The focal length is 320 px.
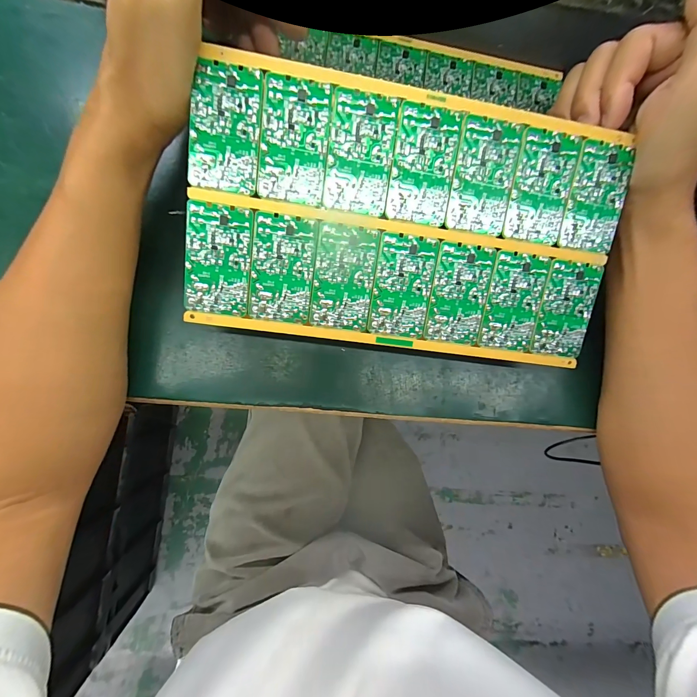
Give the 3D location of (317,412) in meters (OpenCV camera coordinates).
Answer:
(-0.023, 0.047, 0.239)

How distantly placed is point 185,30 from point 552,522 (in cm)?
141.3

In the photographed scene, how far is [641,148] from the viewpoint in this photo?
0.627 feet

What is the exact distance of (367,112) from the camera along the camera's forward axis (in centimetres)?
17.9

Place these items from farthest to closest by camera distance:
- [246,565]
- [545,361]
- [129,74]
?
[246,565] → [545,361] → [129,74]

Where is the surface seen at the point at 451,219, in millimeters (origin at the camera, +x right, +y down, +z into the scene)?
(63, -79, 195)

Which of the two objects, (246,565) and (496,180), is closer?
(496,180)

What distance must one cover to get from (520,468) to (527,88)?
1115 mm

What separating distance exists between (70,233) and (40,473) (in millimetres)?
132

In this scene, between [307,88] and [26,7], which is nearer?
[307,88]

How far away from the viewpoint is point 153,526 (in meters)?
0.879

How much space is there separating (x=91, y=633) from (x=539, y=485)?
1.236 m

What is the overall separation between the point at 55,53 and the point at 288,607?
0.467m

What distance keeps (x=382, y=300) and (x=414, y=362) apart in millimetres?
68

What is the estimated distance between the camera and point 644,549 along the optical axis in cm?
23.0

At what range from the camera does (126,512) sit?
72.1 centimetres

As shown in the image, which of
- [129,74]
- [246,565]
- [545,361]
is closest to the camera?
[129,74]

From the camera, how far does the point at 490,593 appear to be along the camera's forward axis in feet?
3.385

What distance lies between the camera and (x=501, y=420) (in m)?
0.254

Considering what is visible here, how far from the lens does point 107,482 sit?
2.142 feet

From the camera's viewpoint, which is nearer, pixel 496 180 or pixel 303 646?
pixel 496 180

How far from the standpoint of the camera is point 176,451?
955 millimetres

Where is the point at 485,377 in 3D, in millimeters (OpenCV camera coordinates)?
(109, 23, 255)
